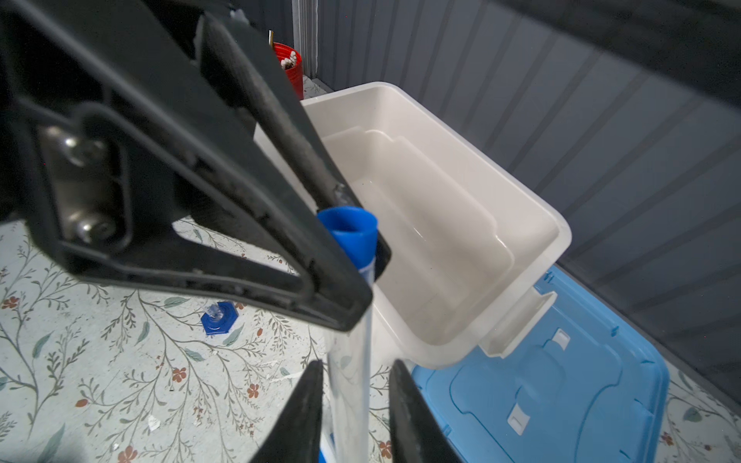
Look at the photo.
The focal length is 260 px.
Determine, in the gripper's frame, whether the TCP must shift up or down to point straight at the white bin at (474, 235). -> down
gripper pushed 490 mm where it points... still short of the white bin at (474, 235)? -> no
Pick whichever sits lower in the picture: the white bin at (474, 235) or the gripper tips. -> the gripper tips
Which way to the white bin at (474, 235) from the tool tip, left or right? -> right
